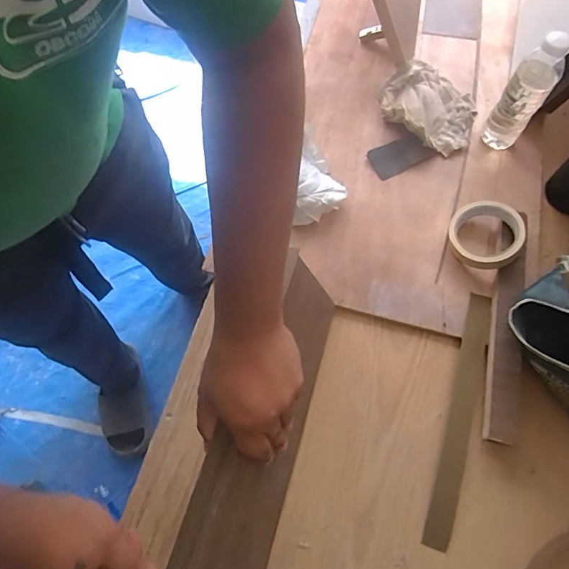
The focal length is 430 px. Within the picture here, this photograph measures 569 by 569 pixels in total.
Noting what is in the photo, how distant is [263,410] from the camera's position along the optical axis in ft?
1.233

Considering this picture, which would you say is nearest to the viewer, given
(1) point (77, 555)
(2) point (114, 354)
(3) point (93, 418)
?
(1) point (77, 555)

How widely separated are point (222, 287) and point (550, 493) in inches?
17.46

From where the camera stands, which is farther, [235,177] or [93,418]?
[93,418]

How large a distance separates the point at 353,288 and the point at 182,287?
0.606 metres

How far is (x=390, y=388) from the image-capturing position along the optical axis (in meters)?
0.554

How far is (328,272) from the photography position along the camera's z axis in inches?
23.18

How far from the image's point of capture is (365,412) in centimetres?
54.5

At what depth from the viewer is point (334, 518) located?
1.667 feet

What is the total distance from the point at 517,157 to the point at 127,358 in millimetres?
927

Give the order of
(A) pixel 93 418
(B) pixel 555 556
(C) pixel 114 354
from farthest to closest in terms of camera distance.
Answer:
(A) pixel 93 418
(C) pixel 114 354
(B) pixel 555 556

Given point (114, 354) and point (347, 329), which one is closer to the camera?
point (347, 329)

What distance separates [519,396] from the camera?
1.697 ft

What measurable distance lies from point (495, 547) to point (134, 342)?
3.144 feet

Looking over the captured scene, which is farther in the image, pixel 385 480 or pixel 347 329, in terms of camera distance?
pixel 347 329

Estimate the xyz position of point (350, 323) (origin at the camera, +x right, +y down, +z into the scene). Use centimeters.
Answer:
(9.0, 5.0, 57.9)

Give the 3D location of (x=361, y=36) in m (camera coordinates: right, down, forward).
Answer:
(0.142, -0.454, 0.736)

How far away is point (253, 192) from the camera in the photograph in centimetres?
35.4

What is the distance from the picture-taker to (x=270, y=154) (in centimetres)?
34.6

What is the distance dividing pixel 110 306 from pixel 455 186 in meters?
0.980

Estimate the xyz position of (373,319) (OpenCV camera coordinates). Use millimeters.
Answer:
(122, 45, 578)

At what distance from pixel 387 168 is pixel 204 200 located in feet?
2.659

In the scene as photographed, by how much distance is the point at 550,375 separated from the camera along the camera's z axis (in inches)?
19.61
